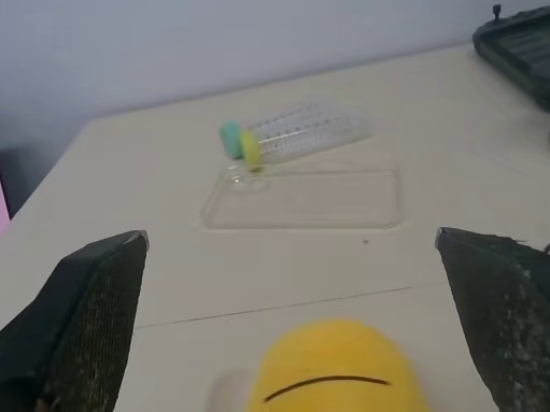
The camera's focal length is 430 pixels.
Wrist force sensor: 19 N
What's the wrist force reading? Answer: The wrist force sensor reads 19 N.
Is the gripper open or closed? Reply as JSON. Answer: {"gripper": "open"}
Work out how far pixel (524, 354) is from the camera's viewpoint. Answer: Around 2.8 inches.
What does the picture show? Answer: A robot gripper's two dark fingers are over a pale table with a rounded yellow object, a clear shallow tray and clear tubes with green and yellow caps.
What's the z-distance of pixel (496, 286) from the camera? Answer: I'd say 3.1 inches.
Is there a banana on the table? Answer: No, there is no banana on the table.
